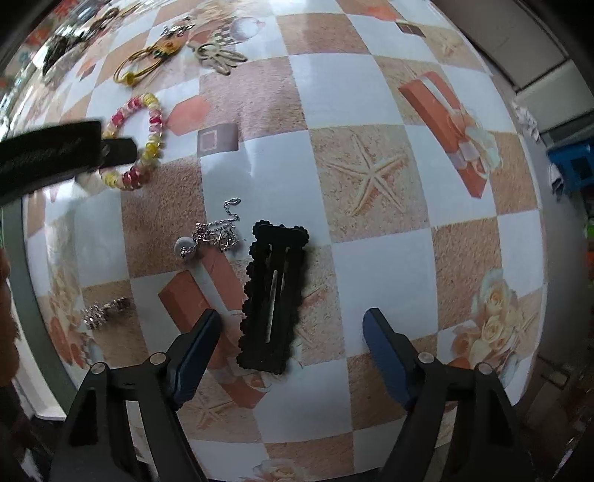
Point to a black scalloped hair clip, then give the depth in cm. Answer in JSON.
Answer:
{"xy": [274, 296], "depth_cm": 10.7}

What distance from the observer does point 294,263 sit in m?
0.10

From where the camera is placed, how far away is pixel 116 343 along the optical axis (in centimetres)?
11.4

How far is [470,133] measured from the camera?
10.5cm

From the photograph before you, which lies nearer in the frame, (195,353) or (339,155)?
(195,353)

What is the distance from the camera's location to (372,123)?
108 millimetres

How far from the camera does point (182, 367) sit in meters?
0.06

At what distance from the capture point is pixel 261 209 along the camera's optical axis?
110mm

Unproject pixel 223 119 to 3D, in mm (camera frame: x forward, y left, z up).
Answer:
(110, 38, 76)

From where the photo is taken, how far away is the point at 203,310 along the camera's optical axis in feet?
0.37

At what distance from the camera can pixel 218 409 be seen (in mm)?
112

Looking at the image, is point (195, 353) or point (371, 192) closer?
point (195, 353)

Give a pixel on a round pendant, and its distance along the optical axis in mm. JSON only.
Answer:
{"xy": [212, 237], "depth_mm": 111}

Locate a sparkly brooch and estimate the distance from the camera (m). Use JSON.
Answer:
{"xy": [100, 311], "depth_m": 0.113}

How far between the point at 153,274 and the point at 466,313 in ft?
0.62

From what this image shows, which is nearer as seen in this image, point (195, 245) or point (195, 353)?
point (195, 353)

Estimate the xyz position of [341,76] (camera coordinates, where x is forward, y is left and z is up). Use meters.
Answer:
(0.108, -0.031, 0.110)

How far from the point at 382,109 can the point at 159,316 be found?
7.01 inches

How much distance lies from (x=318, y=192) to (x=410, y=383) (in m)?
0.09

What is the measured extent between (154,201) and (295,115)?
0.303 feet
